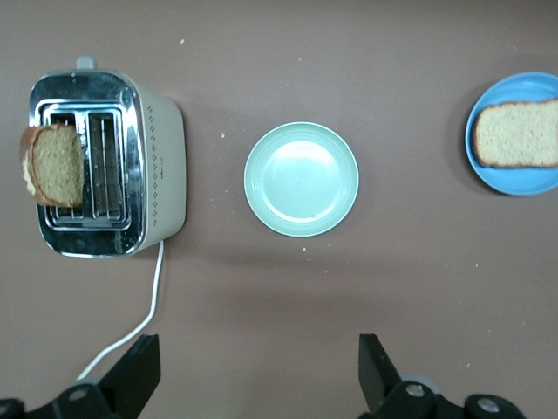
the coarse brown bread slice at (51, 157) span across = 7.3 cm
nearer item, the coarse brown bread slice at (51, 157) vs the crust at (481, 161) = The coarse brown bread slice
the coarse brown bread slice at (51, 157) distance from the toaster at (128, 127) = 10.2 cm
